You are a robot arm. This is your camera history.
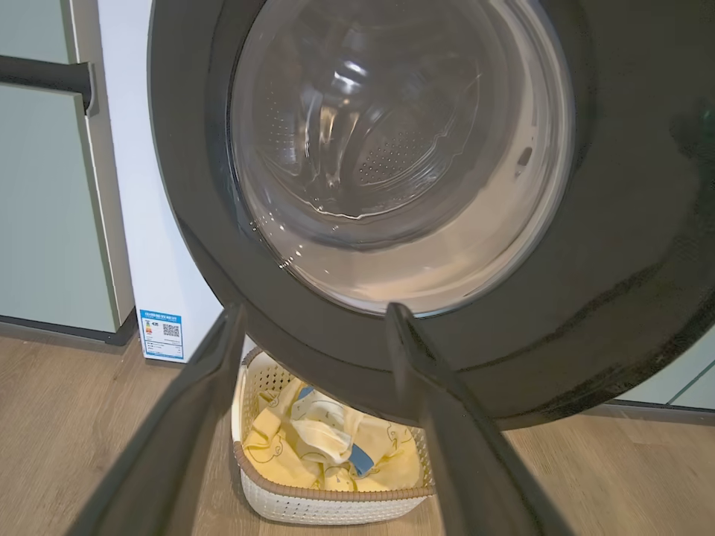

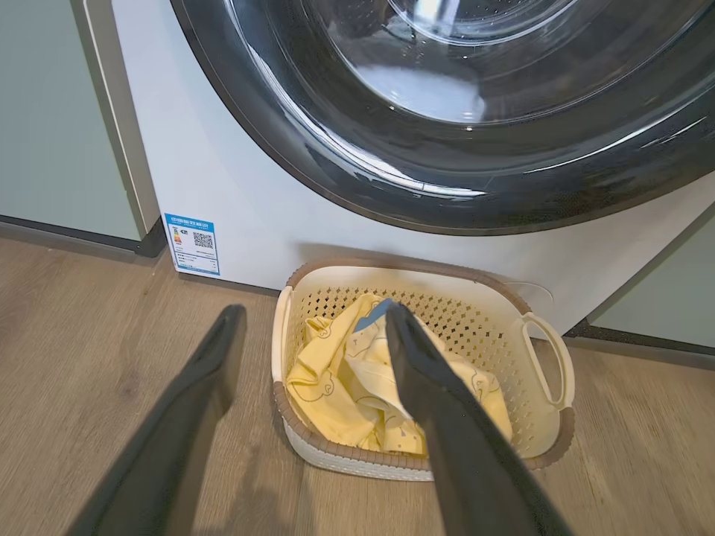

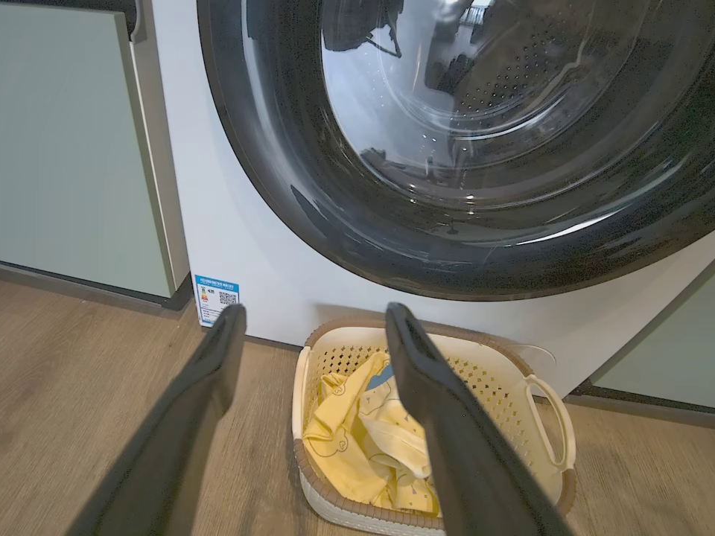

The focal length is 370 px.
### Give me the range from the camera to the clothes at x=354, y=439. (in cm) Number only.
44.3

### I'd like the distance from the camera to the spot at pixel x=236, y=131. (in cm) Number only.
31.6

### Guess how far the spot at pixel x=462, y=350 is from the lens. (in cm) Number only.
51.1

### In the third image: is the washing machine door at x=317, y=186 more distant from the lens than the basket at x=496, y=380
nope

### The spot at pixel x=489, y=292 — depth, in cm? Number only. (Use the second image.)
46.5

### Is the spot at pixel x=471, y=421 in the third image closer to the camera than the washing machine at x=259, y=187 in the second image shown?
yep

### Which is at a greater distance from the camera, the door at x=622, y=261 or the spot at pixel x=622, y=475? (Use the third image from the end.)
spot at pixel x=622, y=475

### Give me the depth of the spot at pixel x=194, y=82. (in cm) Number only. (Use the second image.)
31.2

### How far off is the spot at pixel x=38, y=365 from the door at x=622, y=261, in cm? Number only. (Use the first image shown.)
82.1

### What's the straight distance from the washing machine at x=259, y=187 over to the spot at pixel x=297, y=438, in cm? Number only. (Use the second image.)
26.0

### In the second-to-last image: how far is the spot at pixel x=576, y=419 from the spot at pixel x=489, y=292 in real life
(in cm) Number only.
23.0

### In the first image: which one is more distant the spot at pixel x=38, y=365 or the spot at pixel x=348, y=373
spot at pixel x=38, y=365

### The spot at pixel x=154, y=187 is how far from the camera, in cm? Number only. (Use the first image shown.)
42.7

